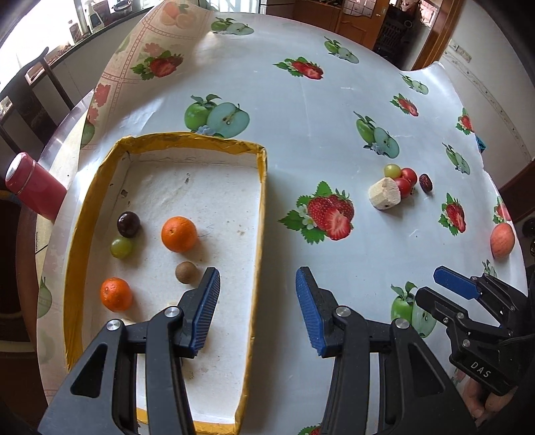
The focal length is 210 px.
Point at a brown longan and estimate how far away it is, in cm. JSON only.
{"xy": [186, 272], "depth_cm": 17.3}
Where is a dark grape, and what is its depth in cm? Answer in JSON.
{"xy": [129, 224], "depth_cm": 18.7}
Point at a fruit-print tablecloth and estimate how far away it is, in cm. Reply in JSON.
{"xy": [301, 100], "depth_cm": 26.5}
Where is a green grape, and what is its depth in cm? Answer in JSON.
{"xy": [121, 248], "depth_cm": 17.8}
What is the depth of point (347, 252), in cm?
21.1
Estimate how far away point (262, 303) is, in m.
0.187
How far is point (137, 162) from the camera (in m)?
0.232
